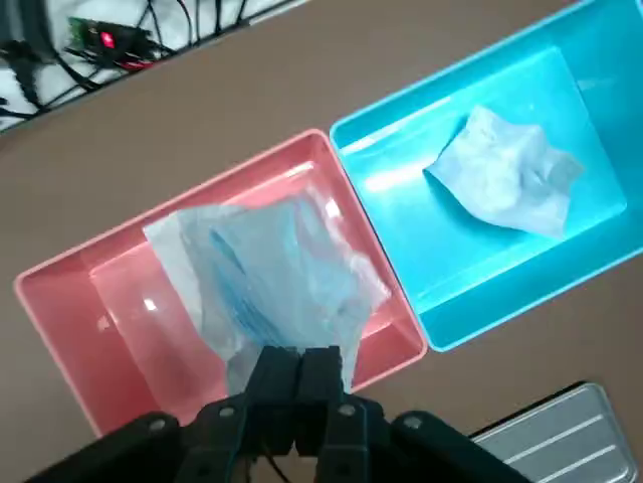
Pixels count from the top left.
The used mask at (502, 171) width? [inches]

Approximately 5.6 inches.

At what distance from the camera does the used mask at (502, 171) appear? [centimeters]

I'd say 45.5 centimeters.

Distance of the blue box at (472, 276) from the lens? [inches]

18.5 inches or so.

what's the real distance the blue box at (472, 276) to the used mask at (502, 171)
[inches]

Around 5.1 inches.

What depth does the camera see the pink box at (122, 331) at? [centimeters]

I'd say 45.9 centimeters.

